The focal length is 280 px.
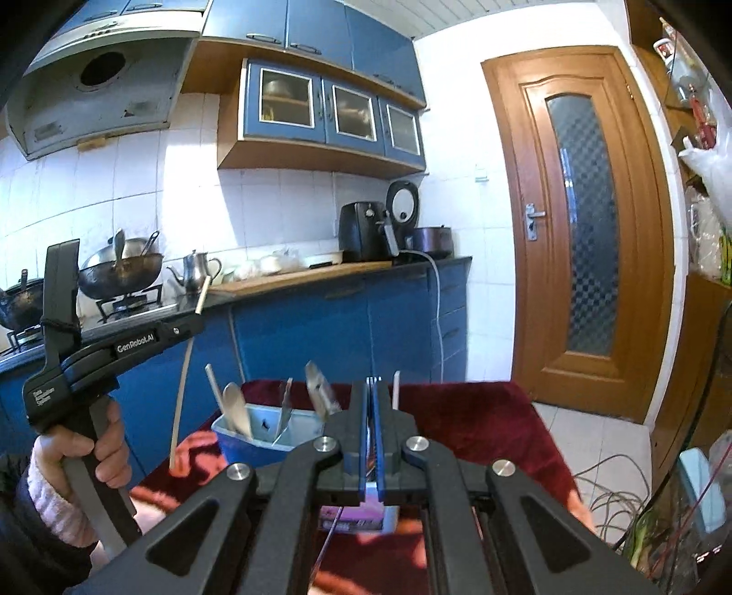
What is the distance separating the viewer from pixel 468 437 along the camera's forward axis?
0.360 meters

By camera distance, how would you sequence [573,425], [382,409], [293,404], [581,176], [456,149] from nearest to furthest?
[382,409], [293,404], [581,176], [573,425], [456,149]

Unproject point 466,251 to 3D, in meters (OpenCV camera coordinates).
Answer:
(0.554, -0.367, 1.457)

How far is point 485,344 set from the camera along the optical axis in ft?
4.921

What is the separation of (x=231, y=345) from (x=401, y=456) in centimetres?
68.8

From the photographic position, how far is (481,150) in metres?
1.218

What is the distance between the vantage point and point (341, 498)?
0.066m

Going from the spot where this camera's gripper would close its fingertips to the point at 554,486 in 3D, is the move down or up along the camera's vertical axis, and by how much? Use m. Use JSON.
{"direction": "down", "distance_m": 0.165}

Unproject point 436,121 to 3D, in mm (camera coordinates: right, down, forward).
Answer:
(414, -1163, 1331)

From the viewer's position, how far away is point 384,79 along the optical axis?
1.057m

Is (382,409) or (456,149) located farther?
(456,149)

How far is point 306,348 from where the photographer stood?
0.823 m

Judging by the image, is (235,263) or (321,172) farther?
(321,172)

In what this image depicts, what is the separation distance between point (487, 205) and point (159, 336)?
151.1 centimetres

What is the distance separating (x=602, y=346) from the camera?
100.3 cm

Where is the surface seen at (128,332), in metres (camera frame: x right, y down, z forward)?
(-0.145, 0.009, 0.125)

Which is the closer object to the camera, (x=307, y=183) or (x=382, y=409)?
(x=382, y=409)

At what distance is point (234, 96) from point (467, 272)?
144.8cm

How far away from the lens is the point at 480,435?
1.179 ft

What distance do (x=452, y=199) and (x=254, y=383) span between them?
54.58 inches

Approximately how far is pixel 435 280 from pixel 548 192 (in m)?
0.727

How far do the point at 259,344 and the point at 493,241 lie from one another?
1229 millimetres

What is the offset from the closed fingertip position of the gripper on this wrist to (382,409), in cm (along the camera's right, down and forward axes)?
(0.5, -0.2, -2.9)

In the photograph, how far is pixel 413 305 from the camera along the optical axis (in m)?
1.171

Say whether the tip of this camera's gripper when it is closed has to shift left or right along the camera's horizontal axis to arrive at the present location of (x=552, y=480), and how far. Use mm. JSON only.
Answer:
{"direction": "right", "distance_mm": 223}

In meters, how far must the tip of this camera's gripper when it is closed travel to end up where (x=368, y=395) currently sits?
0.014

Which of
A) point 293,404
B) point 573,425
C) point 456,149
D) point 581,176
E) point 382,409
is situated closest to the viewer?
point 382,409
